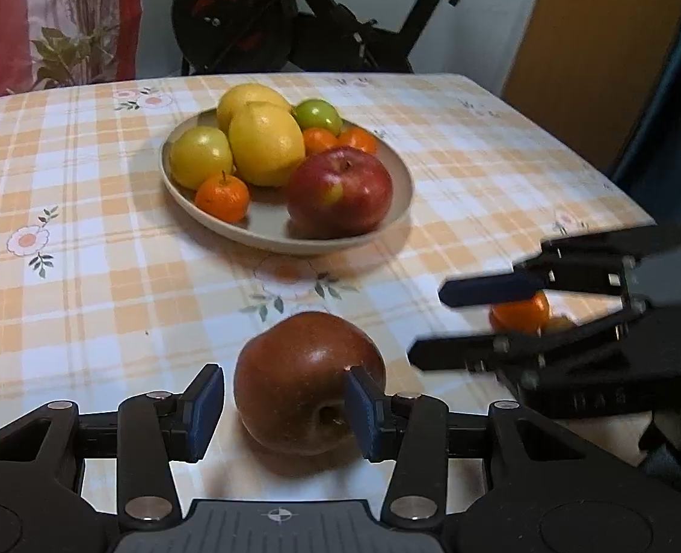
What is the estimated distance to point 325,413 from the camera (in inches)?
6.62

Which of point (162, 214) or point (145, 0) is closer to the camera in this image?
point (162, 214)

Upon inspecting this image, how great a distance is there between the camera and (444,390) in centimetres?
24.9

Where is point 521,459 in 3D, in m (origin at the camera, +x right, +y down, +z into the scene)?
(0.034, 0.033, 0.073)

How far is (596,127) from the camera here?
851 millimetres

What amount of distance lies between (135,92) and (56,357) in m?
0.338

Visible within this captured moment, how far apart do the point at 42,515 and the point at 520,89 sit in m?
1.042

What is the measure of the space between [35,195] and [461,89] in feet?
1.964

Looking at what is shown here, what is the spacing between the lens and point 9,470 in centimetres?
5.6

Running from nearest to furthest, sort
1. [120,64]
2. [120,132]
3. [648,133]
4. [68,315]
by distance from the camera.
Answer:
[68,315] → [120,132] → [648,133] → [120,64]

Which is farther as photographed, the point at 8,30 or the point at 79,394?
the point at 8,30

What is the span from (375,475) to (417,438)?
13.4 cm

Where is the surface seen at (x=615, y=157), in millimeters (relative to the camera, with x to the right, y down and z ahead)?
(642, -263, 870)

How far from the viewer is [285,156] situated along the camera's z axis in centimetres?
30.1

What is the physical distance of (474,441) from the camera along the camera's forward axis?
0.096 m

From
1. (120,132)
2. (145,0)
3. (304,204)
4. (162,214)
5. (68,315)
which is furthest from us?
(145,0)

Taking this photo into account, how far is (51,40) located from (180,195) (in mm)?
677

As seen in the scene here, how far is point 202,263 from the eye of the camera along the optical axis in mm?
272

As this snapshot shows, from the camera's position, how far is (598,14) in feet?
2.301

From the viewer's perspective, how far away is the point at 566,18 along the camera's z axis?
29.05 inches

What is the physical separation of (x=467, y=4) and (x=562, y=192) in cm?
113.3

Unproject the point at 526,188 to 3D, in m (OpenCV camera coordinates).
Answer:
(0.203, -0.093, 0.451)

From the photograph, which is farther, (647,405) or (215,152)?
(215,152)
